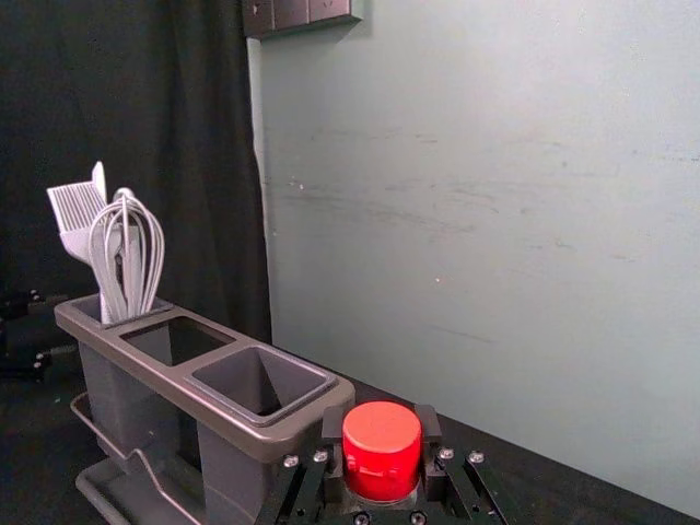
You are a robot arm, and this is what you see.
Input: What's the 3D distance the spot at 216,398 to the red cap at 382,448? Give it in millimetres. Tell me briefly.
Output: They're about 102 mm apart.
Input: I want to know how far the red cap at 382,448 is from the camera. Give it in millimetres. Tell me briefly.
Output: The depth is 127 mm.
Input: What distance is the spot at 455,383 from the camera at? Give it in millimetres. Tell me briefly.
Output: 764 mm, roughly.
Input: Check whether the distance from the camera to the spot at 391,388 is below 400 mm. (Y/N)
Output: N
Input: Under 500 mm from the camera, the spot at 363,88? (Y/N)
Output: N
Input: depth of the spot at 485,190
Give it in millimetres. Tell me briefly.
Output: About 659 mm from the camera.
